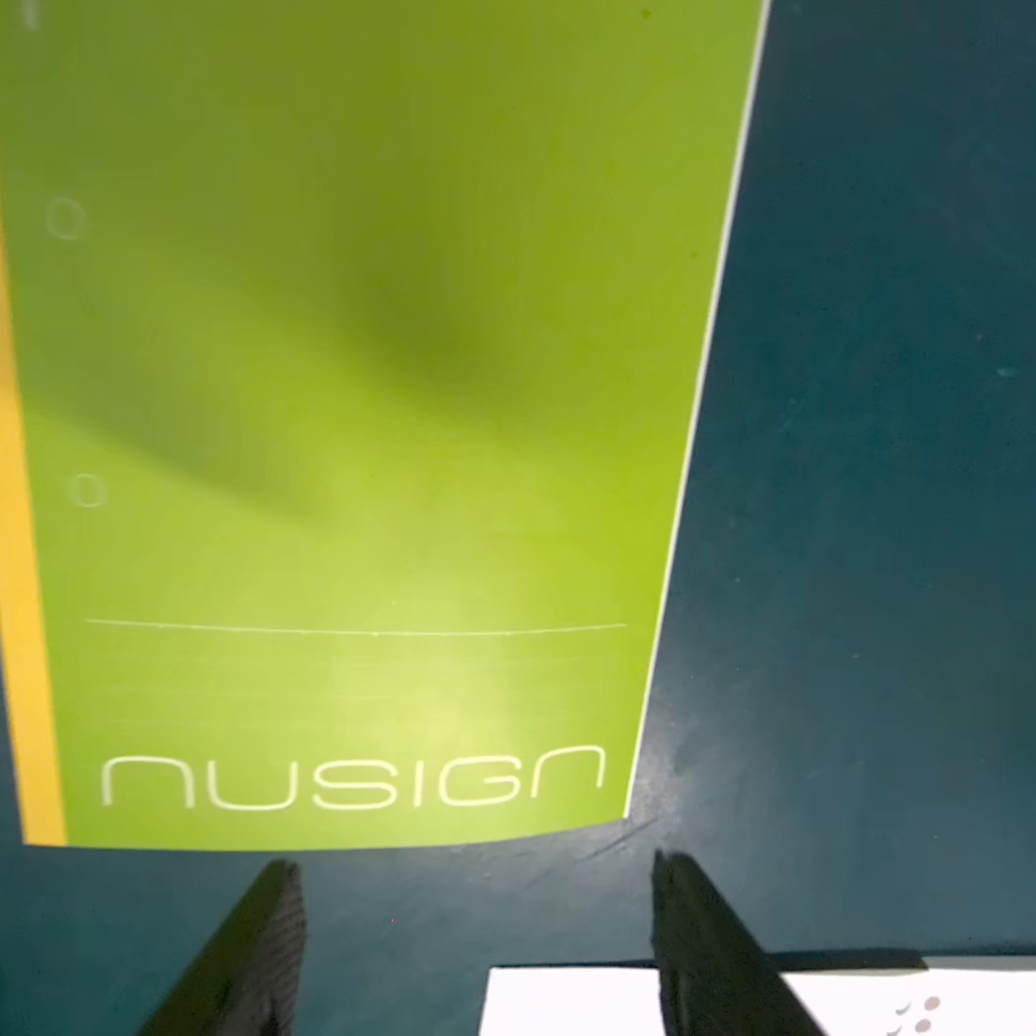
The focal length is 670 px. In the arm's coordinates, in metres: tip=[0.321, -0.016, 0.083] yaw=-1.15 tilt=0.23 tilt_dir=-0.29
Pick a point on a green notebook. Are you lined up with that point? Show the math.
Green notebook: at (363, 306)
Going straight down, the gripper lands at: (437, 597)
Error right in the picture ~ -0.014 m
Error up in the picture ~ 0.066 m
Picture right, in the arm's axes = (cos(yaw), sin(yaw)) = (cos(-1.15), sin(-1.15)) = (0.408, -0.913)
Picture up, in the arm's axes = (-sin(yaw), cos(yaw)) = (0.913, 0.408)
Move = error right * picture right + error up * picture up = -0.014 * (0.408, -0.913) + 0.066 * (0.913, 0.408) = (0.055, 0.040) m
Goal = tip + move = (0.321, -0.016) + (0.055, 0.040) = (0.376, 0.024) m
Distance to move = sqrt(0.055**2 + 0.040**2) = 0.068 m
Lined up (within 0.02 m)? 0.068 >= 0.02, so no
